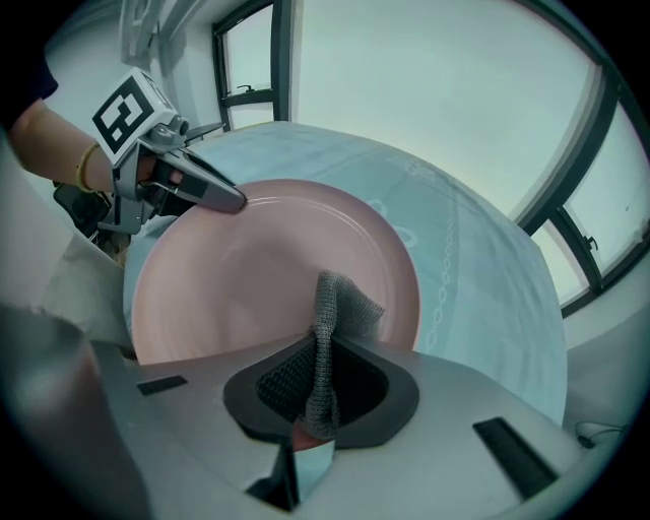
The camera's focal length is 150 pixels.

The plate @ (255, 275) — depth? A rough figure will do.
Roughly 14 centimetres from the viewpoint.

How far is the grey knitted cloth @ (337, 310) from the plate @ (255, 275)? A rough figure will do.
~9 centimetres

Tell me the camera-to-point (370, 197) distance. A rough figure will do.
The depth is 24 centimetres.

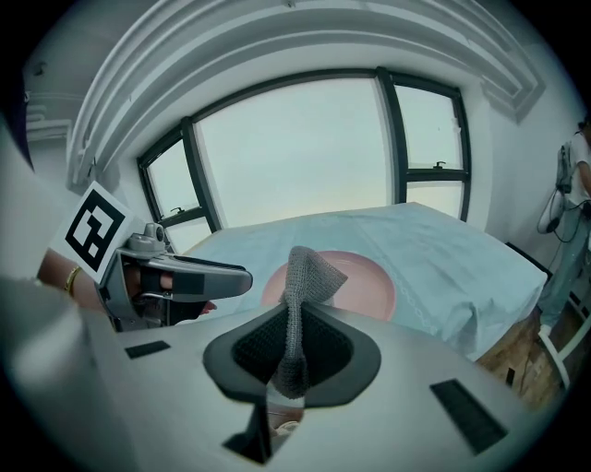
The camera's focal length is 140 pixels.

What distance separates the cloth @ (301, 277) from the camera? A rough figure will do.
Estimated at 9 centimetres.

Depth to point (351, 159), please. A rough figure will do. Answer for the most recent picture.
It's roughly 101 centimetres from the lens.

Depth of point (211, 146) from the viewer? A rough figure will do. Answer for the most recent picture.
It's 104 centimetres away.

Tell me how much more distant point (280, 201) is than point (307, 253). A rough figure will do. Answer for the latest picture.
Roughly 110 centimetres.

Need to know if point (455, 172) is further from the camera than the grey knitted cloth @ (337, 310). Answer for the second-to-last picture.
Yes.

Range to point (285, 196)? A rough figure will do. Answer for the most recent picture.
118 centimetres, roughly.

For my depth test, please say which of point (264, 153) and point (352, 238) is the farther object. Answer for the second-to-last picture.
That would be point (264, 153).

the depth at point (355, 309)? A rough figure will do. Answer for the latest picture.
22 centimetres.

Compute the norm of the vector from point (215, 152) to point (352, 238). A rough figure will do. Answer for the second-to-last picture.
Roughly 49 centimetres.

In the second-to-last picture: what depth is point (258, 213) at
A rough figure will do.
About 18 centimetres from the camera.

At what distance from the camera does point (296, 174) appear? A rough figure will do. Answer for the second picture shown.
Approximately 110 centimetres.

